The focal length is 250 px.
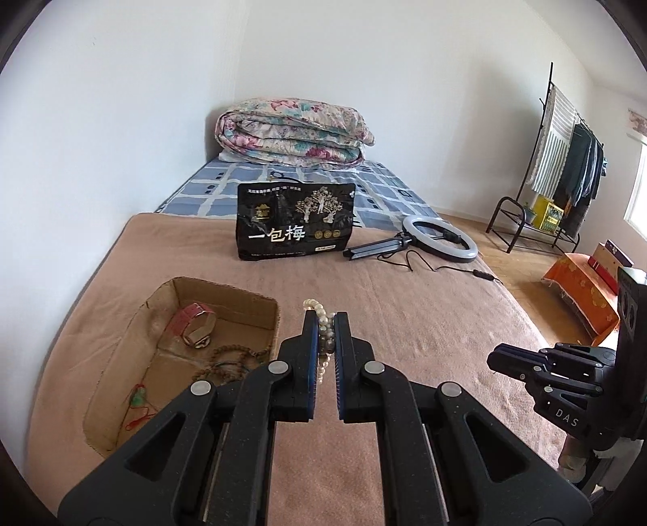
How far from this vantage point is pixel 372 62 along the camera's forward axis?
121.3 centimetres

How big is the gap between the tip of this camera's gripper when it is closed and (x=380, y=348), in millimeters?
254

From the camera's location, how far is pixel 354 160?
45.42 inches

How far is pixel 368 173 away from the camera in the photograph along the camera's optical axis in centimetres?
128.1

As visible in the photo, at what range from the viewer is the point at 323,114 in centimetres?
98.1

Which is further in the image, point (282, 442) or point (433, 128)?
point (433, 128)

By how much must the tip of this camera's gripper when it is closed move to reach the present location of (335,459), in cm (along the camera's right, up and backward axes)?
(1.2, -18.6, -7.2)

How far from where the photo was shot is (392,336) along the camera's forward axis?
369 mm

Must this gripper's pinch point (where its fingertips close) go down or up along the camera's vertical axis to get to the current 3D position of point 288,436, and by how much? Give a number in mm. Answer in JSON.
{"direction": "down", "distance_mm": 164}

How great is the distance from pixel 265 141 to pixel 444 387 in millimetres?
1142

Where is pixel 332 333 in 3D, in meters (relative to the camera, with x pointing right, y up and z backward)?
(0.004, -0.036, -0.112)

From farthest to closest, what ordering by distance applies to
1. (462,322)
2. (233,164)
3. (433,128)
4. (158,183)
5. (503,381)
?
(433,128) > (233,164) > (158,183) > (462,322) > (503,381)

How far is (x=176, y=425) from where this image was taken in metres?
0.05

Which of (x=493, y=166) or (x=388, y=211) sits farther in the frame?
(x=493, y=166)

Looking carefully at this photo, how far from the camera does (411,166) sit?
1.67m

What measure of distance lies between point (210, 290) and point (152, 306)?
0.09m

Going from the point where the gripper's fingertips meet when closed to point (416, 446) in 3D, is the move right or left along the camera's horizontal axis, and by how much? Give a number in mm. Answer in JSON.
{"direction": "right", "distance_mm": 21}

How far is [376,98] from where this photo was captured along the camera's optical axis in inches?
53.80

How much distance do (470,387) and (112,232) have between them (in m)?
0.74

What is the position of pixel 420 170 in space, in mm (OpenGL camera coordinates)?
(717, 629, -1695)

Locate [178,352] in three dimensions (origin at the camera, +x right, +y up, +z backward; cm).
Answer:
(-18.9, -12.6, -26.6)

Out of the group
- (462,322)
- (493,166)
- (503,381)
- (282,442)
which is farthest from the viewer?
(493,166)

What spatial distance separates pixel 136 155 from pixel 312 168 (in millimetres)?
811

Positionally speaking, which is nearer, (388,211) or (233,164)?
(388,211)

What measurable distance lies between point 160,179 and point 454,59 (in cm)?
193.2

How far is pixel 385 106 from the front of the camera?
140.0cm

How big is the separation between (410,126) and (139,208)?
1651 mm
